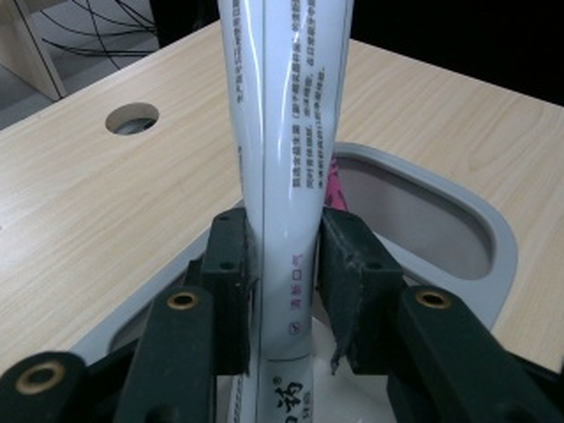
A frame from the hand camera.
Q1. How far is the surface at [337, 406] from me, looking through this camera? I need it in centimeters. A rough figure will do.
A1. I'd say 18 centimeters.

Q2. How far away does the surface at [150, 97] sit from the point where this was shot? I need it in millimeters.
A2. Close to 362 millimeters.

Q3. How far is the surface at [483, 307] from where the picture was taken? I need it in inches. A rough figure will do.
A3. I'd estimate 4 inches.

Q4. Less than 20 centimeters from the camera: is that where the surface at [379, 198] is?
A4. yes

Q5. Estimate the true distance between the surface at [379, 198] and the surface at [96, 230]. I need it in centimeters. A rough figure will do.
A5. Somewhere around 20 centimeters.

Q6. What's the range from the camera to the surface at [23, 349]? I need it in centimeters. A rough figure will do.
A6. I'd estimate 20 centimeters.

